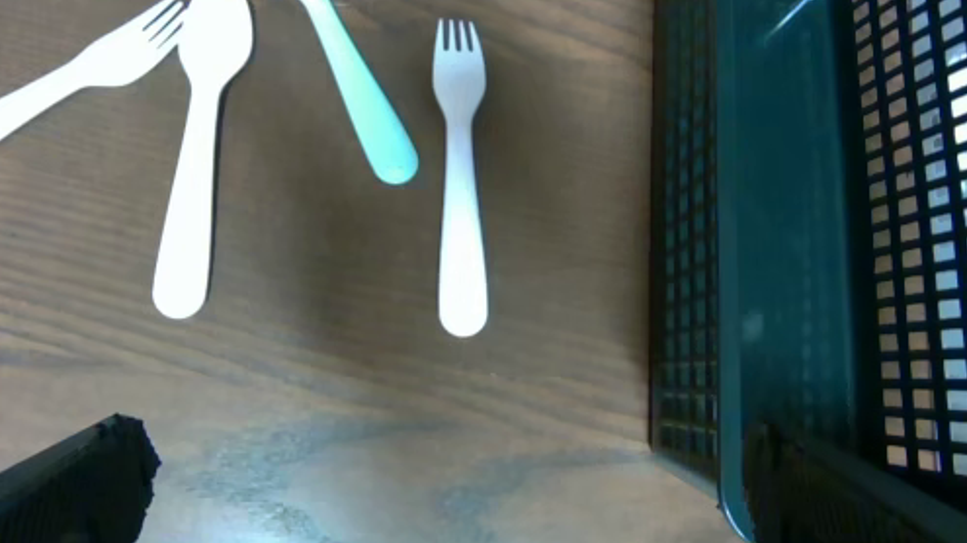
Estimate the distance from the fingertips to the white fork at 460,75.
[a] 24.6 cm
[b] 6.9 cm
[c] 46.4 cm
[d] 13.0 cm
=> a
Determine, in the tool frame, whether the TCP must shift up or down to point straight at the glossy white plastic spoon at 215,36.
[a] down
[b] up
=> b
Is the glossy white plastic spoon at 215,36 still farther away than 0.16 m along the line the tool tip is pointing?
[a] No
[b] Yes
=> b
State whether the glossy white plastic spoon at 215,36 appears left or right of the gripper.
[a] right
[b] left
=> b
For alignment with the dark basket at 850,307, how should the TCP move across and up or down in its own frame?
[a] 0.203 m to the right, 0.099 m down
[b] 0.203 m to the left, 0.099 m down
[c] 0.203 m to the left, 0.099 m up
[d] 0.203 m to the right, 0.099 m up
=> a
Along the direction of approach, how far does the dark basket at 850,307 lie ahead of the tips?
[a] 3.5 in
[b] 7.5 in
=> b
